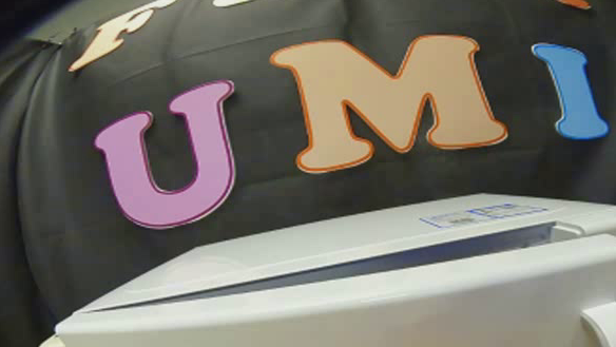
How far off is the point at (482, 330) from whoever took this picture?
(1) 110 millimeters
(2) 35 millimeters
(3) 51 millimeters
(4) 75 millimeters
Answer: (1) 110 millimeters
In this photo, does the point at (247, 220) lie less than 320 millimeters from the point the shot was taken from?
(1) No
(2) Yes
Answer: (1) No
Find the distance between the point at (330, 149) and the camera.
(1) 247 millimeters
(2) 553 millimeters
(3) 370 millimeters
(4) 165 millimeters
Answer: (2) 553 millimeters
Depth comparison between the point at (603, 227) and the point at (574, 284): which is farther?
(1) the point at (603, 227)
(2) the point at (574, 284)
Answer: (1) the point at (603, 227)
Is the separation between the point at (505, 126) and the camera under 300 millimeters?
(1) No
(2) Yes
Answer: (1) No
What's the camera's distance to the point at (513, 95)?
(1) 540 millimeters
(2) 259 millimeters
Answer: (1) 540 millimeters
